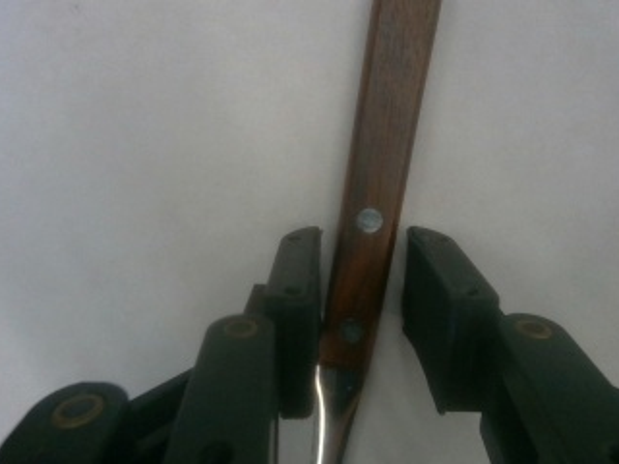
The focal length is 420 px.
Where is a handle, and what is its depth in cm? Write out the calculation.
Position in the image: (382, 174)
Edge pixels: (346, 176), (403, 187)
Size in pixels = sqrt((403 - 346)^2 + (187 - 176)^2) = 58 px
Actual size ≈ 1.2 cm
Distance from the camera = focal length * actual size / size in pixels = 420 * 1.2 / 58 = 8.7 cm
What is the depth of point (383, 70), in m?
0.08
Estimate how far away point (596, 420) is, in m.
0.05
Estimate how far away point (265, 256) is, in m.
0.11
